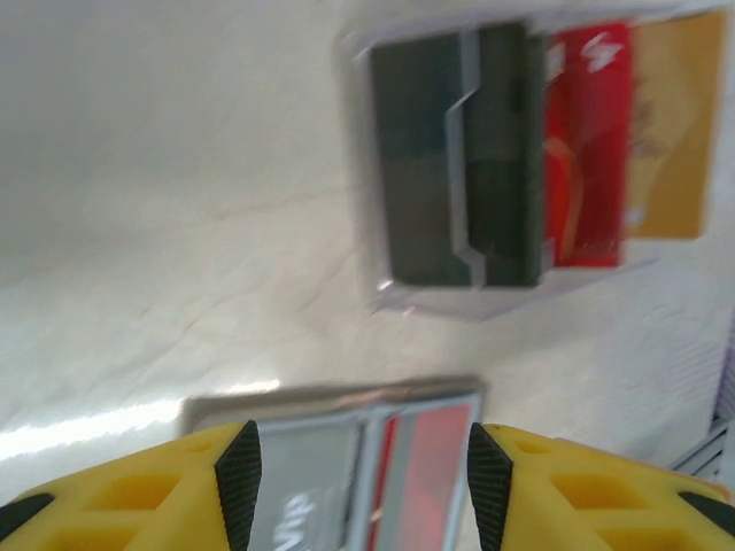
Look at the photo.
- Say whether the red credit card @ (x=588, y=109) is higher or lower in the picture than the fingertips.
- Higher.
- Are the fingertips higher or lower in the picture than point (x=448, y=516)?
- Higher.
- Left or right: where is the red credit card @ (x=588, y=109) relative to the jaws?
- Right.
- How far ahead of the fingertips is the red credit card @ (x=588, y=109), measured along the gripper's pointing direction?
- 109 millimeters.
